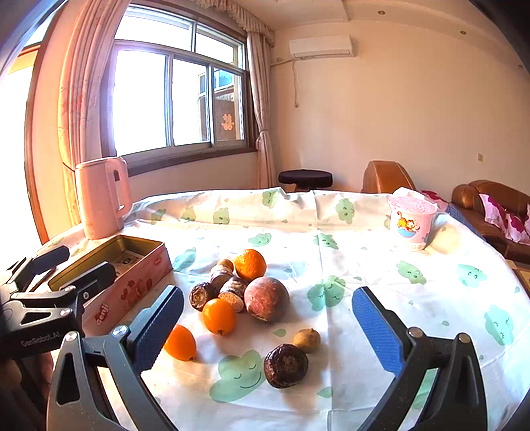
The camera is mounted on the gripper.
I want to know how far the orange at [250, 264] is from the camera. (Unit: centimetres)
approx. 25.8 centimeters

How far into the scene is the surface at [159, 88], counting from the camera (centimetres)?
approx. 116.6 centimeters

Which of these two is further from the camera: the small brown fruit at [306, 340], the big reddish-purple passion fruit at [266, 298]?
the big reddish-purple passion fruit

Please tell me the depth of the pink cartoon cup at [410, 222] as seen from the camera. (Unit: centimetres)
approx. 29.7 centimeters

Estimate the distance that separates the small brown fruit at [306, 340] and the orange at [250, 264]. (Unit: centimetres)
approx. 12.5 centimeters

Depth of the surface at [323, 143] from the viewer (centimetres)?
approx. 227.1 centimeters

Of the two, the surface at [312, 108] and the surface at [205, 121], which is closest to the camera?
the surface at [205, 121]

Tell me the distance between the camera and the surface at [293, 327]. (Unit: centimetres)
approx. 19.7 centimeters

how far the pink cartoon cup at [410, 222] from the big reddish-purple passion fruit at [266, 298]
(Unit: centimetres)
approx. 28.8 centimeters

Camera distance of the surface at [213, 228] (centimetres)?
approx. 43.9 centimeters

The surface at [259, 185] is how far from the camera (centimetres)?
approx. 246.8 centimeters

